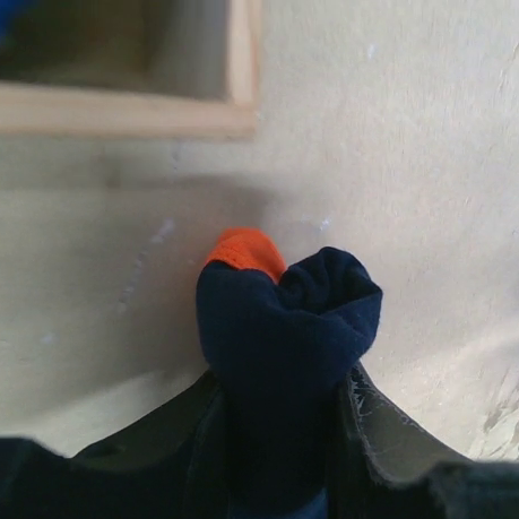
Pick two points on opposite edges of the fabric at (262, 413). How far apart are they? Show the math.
True size ~ 6.4 cm
Edges: (240, 509), (297, 263)
Size in pixels = sqrt((297 - 240)**2 + (509 - 263)**2) = 253 px
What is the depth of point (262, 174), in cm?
14.9
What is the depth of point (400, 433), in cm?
8.5
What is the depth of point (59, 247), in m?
0.123
